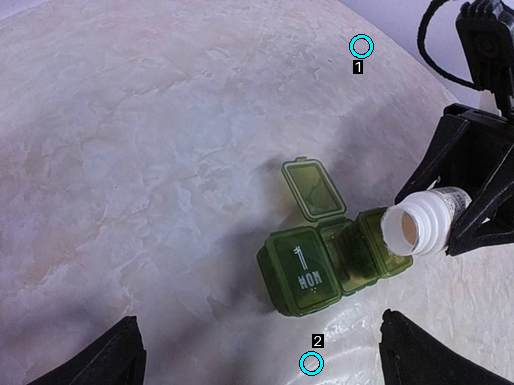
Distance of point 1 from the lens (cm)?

35.5 cm.

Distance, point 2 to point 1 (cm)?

39.7 cm.

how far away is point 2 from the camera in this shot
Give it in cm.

12.7 cm.

